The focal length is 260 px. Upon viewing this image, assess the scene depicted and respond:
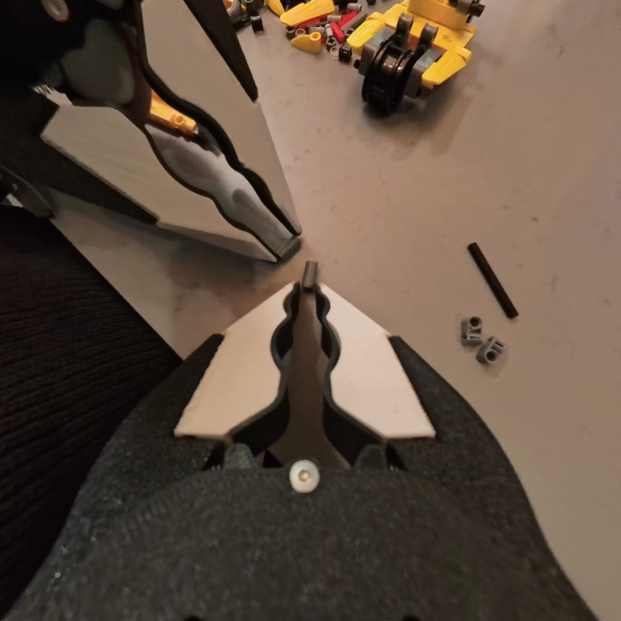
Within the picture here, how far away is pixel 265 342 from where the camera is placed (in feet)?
0.302

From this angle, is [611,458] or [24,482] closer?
[24,482]

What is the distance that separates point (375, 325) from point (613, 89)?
0.231 meters

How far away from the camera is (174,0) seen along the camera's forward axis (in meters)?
0.087

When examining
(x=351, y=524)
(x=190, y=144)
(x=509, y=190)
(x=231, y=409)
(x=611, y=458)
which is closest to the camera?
(x=351, y=524)

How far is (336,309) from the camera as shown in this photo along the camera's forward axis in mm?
111

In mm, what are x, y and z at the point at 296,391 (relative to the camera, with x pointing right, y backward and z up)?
(-8, -147, -46)

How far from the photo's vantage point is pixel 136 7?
0.279 ft

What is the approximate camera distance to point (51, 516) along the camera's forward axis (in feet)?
0.311

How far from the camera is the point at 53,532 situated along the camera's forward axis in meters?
0.094

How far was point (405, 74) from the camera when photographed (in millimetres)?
152

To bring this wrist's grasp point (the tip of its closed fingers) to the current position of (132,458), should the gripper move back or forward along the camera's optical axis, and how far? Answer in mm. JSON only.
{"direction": "back", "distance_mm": 94}

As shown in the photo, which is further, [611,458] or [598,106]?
[598,106]

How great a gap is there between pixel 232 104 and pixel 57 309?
13.6cm

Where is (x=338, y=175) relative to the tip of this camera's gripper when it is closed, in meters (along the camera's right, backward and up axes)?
(0.018, -0.017, 0.074)

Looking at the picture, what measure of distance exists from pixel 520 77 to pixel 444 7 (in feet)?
0.217

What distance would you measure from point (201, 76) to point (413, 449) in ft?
0.467

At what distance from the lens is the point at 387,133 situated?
0.567ft

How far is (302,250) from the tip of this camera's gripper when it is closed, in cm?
2.5

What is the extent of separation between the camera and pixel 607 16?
0.576 feet

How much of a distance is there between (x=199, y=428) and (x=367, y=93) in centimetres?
20.3

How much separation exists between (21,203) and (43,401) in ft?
0.507

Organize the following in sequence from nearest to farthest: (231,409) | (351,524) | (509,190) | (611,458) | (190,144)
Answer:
(351,524)
(231,409)
(611,458)
(509,190)
(190,144)

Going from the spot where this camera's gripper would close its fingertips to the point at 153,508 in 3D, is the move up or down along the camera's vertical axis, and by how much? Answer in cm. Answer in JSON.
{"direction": "down", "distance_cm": 5.0}

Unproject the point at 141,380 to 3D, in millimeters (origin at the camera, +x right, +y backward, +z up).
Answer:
(-91, -141, -38)

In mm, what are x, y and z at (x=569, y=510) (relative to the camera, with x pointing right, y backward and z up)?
(125, -126, -97)

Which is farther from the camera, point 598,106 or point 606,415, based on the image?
point 598,106
